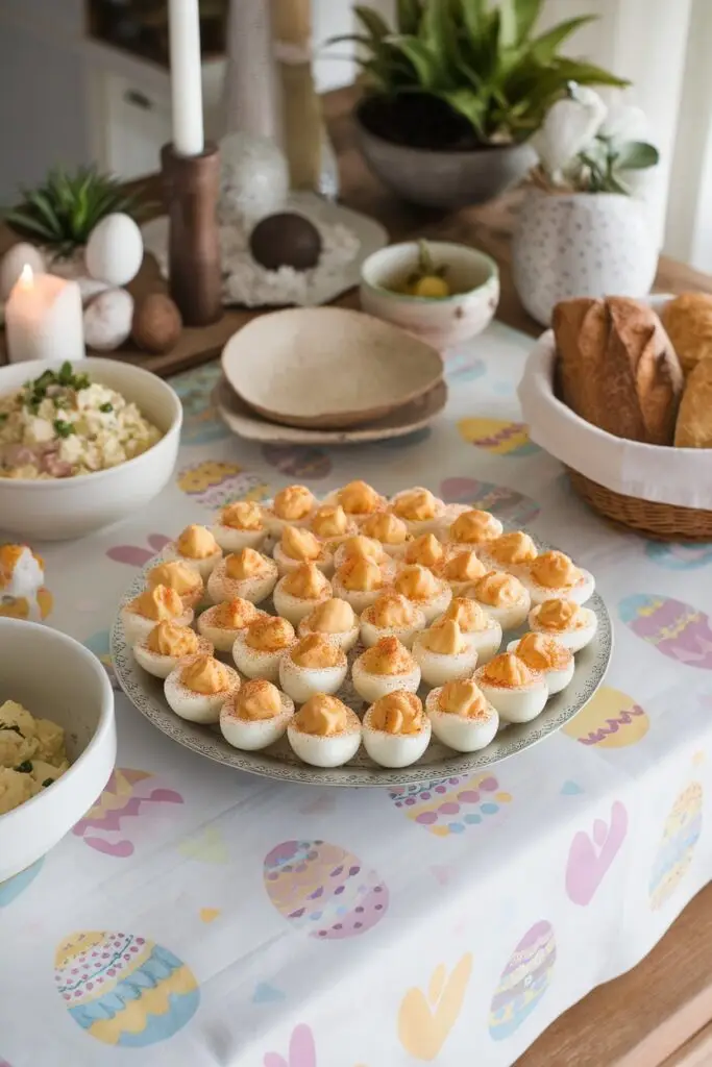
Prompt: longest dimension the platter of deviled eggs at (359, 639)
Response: About 0.35 metres.

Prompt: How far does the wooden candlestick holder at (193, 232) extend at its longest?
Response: About 0.16 metres.

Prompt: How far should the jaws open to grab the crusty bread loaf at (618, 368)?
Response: About 0.10 metres.

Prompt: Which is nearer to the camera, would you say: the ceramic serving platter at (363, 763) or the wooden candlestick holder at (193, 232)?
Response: The ceramic serving platter.

